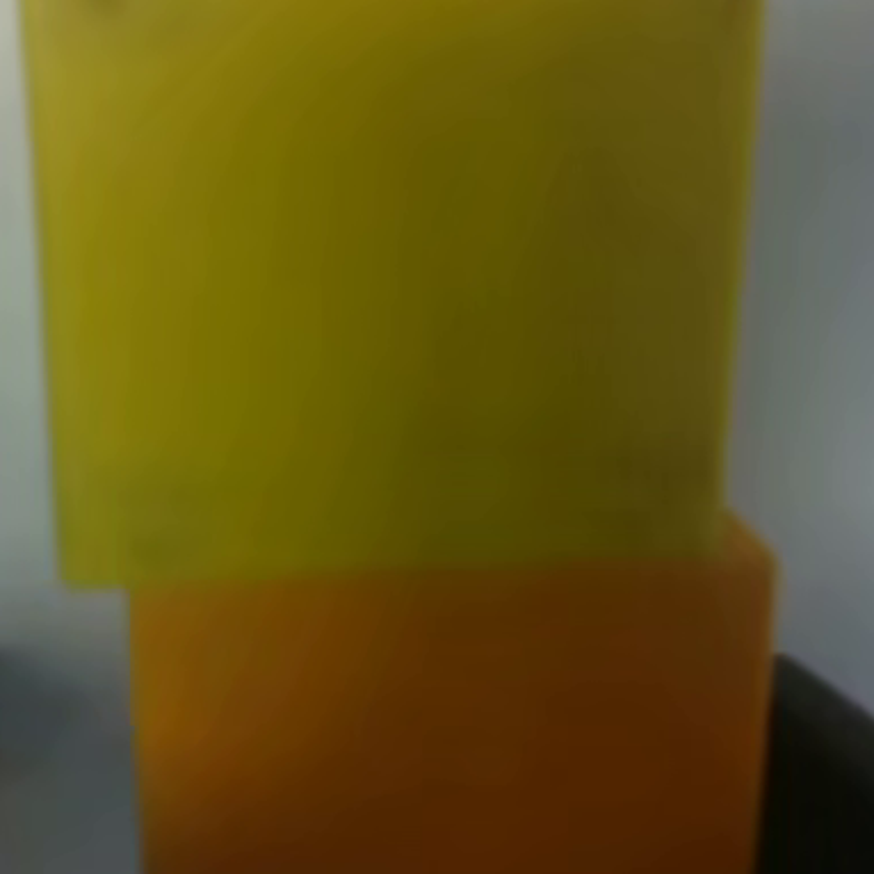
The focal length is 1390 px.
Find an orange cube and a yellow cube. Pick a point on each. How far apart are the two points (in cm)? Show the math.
Orange cube: at (448, 751), depth ≈ 9.1 cm
Yellow cube: at (391, 213), depth ≈ 7.9 cm
Gap across the image ≈ 3.4 cm
Depth gap = 9.1 − 7.9 = 1.2 cm
Straight-line distance = √(gap across the image² + depth gap²) = √(3.4² + 1.2²) = 3.6 cm
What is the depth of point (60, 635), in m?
0.122
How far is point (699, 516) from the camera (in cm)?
8.7
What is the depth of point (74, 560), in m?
0.086
